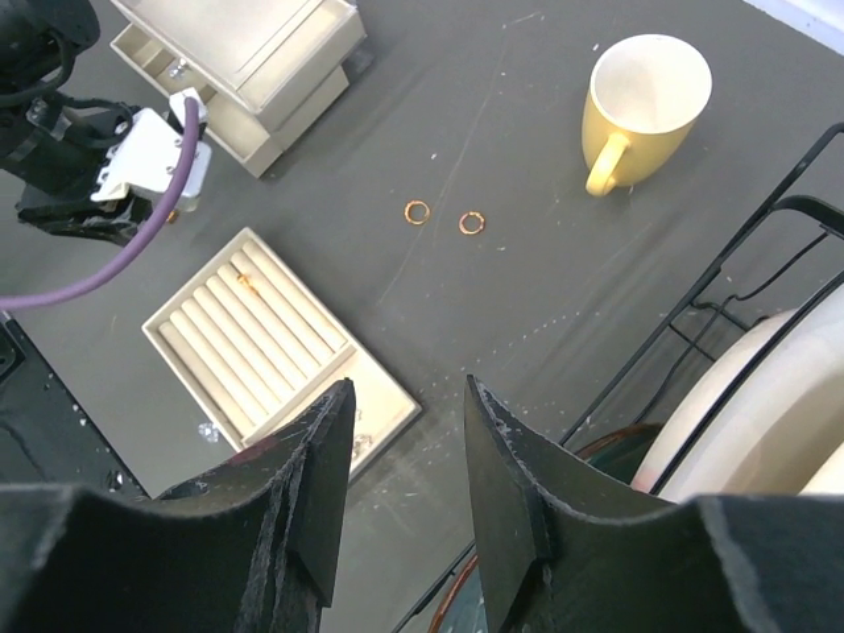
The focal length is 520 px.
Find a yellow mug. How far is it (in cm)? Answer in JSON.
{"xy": [652, 79], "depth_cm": 38.9}
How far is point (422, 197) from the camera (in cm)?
48.0
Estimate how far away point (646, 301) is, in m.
0.428
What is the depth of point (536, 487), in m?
0.077
